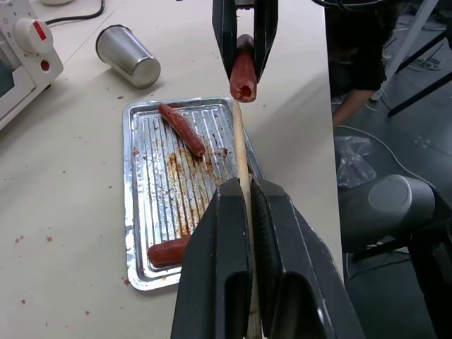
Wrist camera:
I'm curious how wide the steel cup is.
(1) 2 cm
(2) 5 cm
(3) 8 cm
(4) 3 cm
Answer:
2
Which has more distance from the camera: the steel cup or the stick?
(1) the stick
(2) the steel cup
Answer:
2
What's the end-to-end length of the steel cup?
(1) 5 cm
(2) 10 cm
Answer:
2
